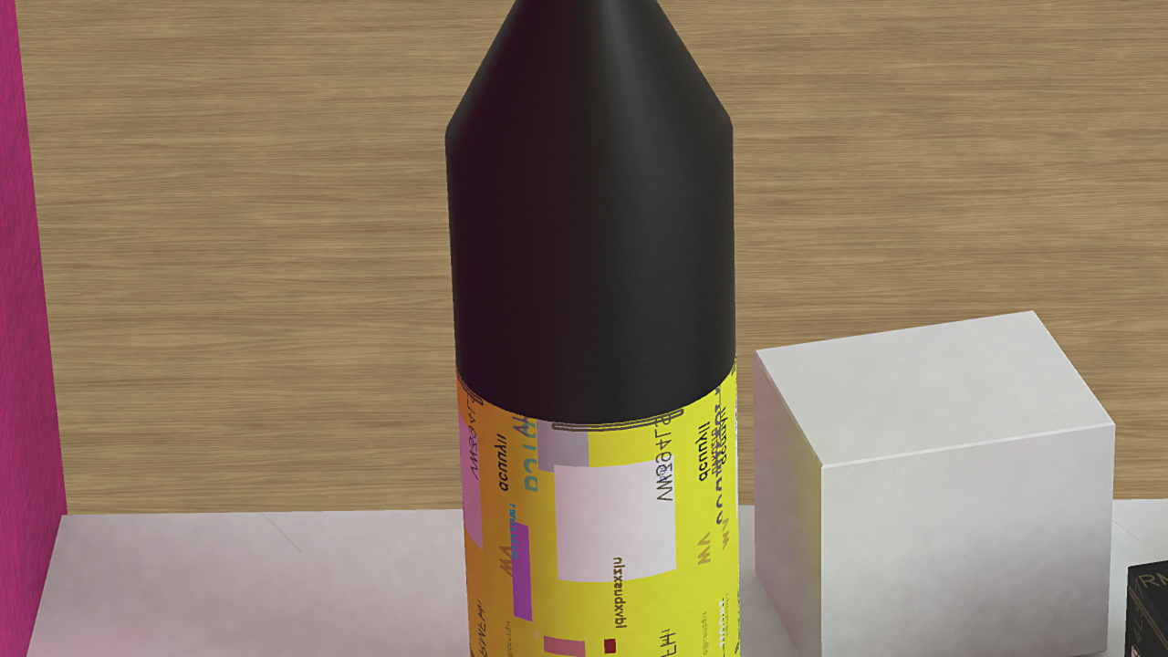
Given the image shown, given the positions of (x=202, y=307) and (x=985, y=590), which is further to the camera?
(x=202, y=307)

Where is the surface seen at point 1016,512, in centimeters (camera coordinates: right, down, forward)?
(14.5, 6.2, 139.1)

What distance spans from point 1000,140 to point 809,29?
25.1cm

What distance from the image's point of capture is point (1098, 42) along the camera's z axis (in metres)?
3.302

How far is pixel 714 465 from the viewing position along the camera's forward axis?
4.245 feet

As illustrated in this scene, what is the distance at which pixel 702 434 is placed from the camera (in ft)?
4.210

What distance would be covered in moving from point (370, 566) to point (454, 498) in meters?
1.219

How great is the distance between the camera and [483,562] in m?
1.313

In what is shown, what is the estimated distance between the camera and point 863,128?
10.425 feet

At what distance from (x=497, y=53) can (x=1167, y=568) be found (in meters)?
0.280

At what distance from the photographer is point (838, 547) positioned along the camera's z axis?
1.381 m

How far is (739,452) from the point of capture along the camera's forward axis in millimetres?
2752

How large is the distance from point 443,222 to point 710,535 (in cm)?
176.7

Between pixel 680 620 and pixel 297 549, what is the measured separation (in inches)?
9.32

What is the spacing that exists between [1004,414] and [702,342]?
0.163m

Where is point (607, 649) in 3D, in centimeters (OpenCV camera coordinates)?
(0.7, 10.1, 130.4)

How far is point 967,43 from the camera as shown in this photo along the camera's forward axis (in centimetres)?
330.8

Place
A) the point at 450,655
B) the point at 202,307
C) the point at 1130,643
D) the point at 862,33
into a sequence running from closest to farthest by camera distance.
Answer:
the point at 1130,643, the point at 450,655, the point at 202,307, the point at 862,33

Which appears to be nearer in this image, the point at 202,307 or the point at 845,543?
the point at 845,543

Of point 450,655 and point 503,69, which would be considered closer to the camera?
point 503,69

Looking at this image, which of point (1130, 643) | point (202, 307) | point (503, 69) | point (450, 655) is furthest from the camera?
point (202, 307)

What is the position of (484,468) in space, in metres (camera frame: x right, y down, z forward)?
(-0.031, 0.044, 1.293)

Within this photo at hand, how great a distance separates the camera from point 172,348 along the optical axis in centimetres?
290.1
